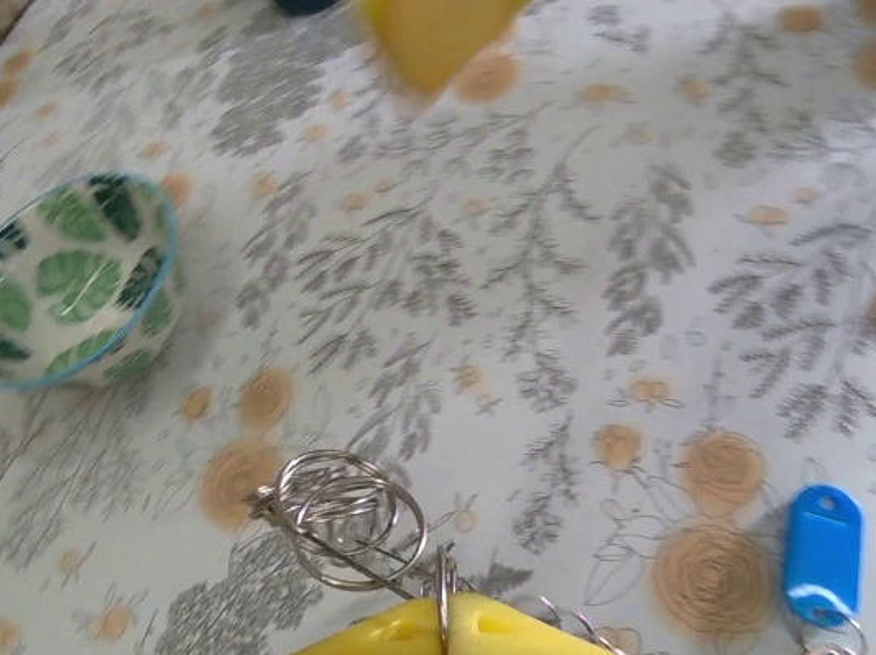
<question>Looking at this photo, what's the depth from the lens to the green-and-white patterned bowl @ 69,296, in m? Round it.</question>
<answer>0.34 metres.</answer>
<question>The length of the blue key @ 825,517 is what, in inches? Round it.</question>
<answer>2 inches.</answer>
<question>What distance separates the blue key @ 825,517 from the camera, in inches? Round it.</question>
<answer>8 inches.</answer>
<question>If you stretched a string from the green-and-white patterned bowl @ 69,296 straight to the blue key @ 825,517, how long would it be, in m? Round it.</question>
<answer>0.37 metres.</answer>
